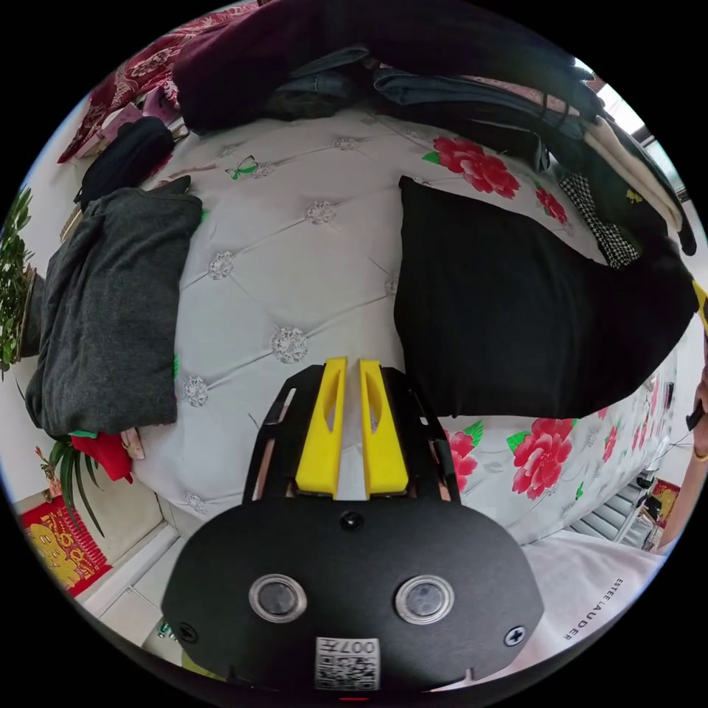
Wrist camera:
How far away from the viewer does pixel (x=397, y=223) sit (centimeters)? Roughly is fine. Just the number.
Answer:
18
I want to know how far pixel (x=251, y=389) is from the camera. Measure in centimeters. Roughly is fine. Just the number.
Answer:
17
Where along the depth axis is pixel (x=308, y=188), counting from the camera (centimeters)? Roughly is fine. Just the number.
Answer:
17
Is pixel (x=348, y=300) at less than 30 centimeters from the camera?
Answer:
Yep
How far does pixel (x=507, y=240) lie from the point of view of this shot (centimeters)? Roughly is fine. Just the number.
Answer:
16
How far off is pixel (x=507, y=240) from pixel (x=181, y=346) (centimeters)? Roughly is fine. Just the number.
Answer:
36
